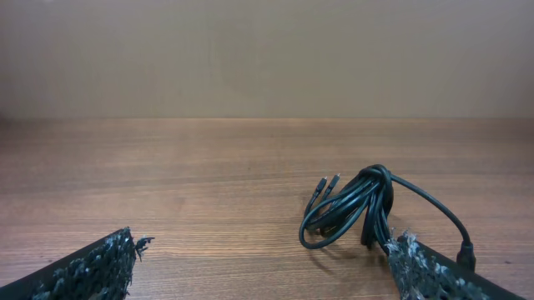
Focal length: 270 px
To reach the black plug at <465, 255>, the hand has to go right.
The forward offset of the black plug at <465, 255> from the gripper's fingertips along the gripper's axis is 5.1 in.
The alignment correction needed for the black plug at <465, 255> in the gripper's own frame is 8.0 in to the right and 5.7 in down.
